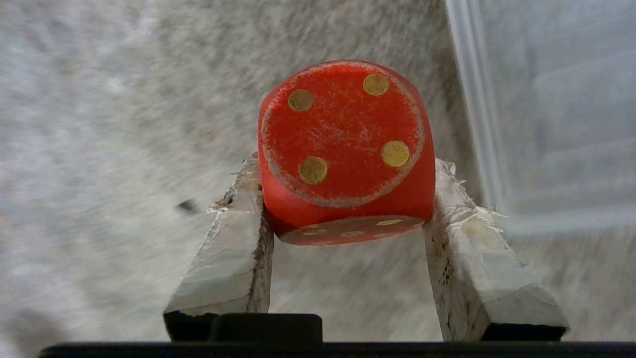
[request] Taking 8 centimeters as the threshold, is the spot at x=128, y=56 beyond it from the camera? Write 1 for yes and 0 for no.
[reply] 1
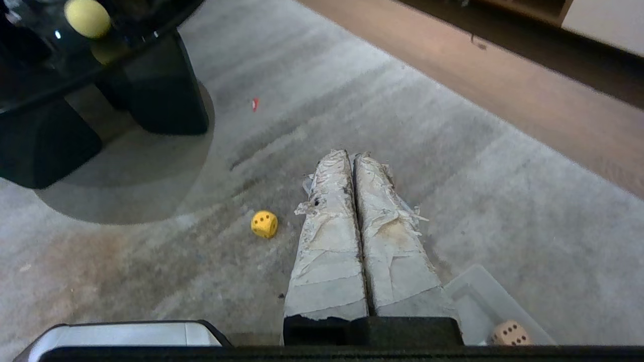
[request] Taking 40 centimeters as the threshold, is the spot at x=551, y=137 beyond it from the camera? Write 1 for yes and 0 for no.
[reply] 1
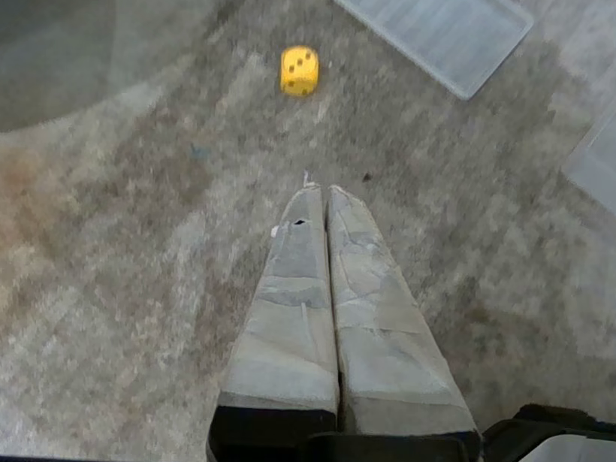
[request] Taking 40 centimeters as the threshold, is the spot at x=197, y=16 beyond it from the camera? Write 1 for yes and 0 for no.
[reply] 1
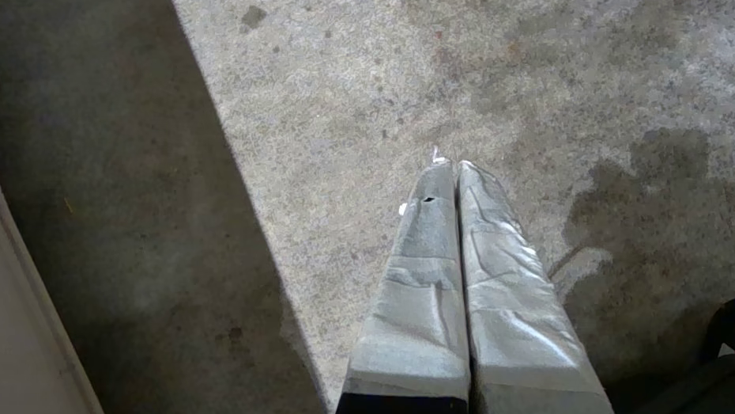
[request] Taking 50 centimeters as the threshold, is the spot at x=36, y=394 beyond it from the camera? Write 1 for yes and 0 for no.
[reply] 0
